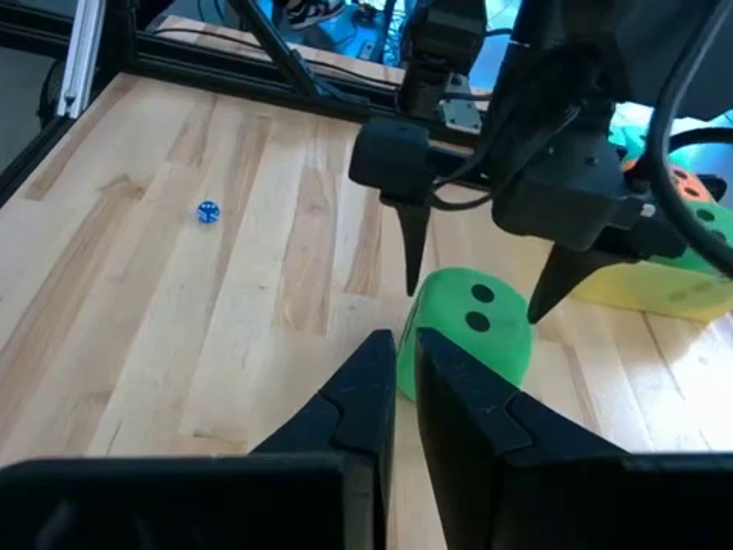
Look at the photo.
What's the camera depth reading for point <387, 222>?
about 49.6 centimeters

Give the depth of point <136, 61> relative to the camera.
about 56.9 centimeters

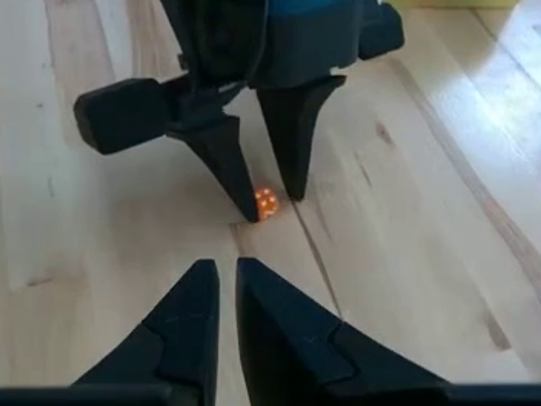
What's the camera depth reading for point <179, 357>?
about 6.4 centimeters

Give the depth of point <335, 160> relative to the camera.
about 34.8 centimeters

